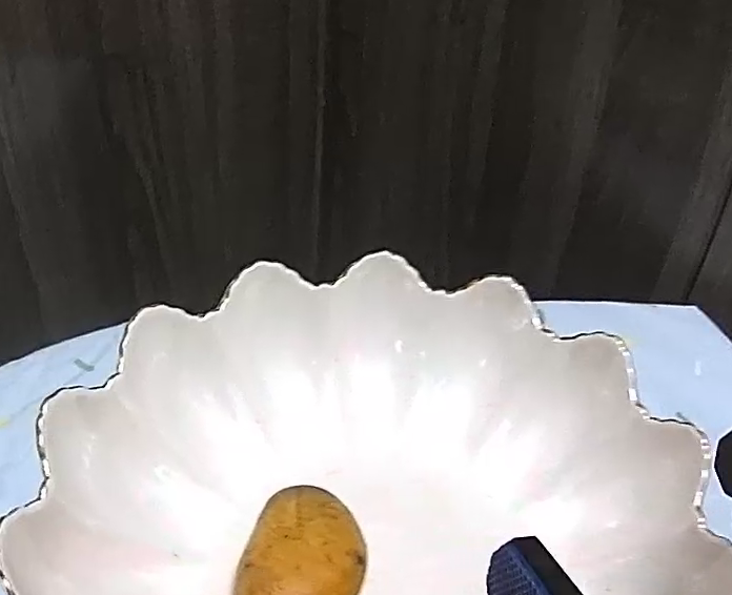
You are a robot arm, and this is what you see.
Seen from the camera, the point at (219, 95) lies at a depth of fifty-one centimetres.
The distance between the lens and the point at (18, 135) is thirty-seven centimetres.
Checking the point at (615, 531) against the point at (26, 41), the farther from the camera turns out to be the point at (26, 41).
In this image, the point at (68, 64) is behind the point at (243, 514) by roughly ten centimetres.
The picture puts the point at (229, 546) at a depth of twenty-six centimetres.
